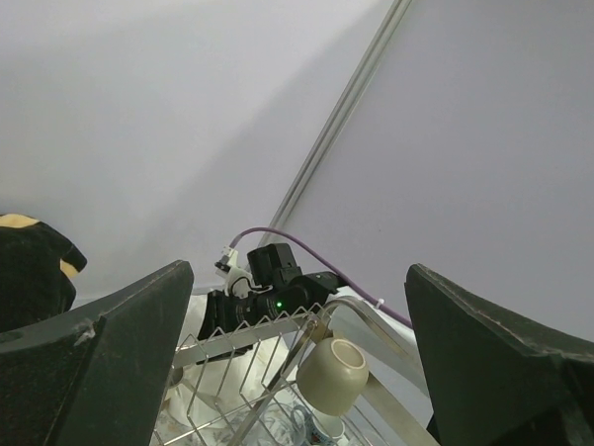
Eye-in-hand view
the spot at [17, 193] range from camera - 23.4 inches.
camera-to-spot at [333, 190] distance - 37.7 inches.
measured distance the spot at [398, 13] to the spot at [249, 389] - 33.8 inches.
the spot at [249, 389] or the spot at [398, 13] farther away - The spot at [398, 13].
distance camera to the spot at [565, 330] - 24.6 inches.
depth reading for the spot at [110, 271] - 31.7 inches.
